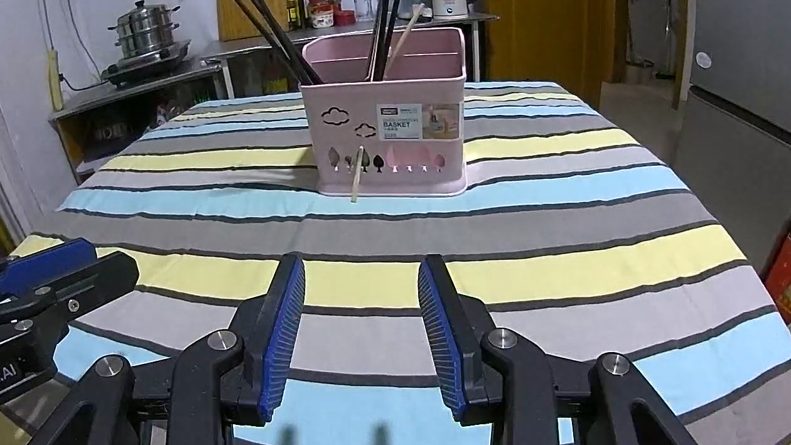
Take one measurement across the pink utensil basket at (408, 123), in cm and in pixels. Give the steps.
Physical size ≈ 13.8 cm
Edge pixels: (306, 113), (462, 111)
Apparent size = √((462 − 306)² + (113 − 111)²) = 156 px
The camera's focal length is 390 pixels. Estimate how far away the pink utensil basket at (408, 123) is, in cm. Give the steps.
Distance from the camera = focal length × physical size / apparent size = 390 × 13.8 / 156 = 34.5 cm
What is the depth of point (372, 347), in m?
0.212
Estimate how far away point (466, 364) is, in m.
0.071
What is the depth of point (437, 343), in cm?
8.8
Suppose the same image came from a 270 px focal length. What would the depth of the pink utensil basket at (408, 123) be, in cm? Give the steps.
Distance from the camera = focal length × physical size / apparent size = 270 × 13.8 / 156 = 23.9 cm
